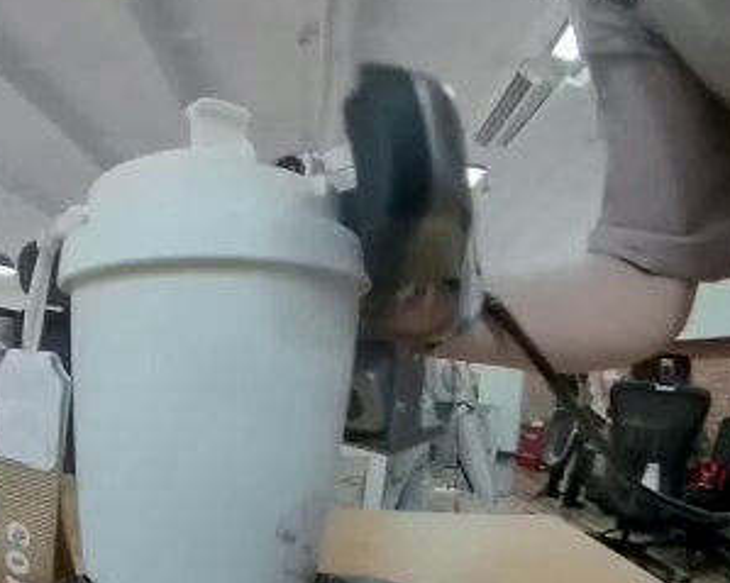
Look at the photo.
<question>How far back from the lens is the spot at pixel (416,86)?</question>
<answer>The depth is 12.2 centimetres.</answer>
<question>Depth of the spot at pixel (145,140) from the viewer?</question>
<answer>Looks like 410.3 centimetres.</answer>
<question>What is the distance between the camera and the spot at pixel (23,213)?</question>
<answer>It's 460.4 centimetres away.</answer>
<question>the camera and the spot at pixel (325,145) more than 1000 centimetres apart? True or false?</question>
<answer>False.</answer>
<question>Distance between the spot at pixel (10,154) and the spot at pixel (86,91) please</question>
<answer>Roughly 165.9 centimetres in a straight line.</answer>
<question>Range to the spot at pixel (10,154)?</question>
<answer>The spot at pixel (10,154) sits about 340.2 centimetres away.</answer>
